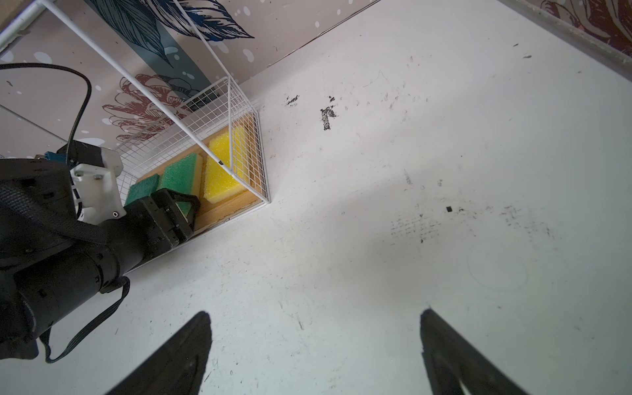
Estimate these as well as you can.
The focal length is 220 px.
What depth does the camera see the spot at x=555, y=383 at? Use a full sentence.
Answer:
The estimated depth of the spot at x=555, y=383 from the camera is 15.3cm.
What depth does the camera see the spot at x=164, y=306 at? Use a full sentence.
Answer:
The estimated depth of the spot at x=164, y=306 from the camera is 30.8cm.
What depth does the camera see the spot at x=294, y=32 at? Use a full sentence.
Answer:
The estimated depth of the spot at x=294, y=32 from the camera is 48.3cm.
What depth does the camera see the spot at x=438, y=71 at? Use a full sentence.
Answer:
The estimated depth of the spot at x=438, y=71 from the camera is 30.8cm.
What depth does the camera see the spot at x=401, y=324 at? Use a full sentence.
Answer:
The estimated depth of the spot at x=401, y=324 from the camera is 20.0cm.
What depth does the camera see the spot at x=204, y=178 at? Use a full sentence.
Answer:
The estimated depth of the spot at x=204, y=178 from the camera is 34.8cm.
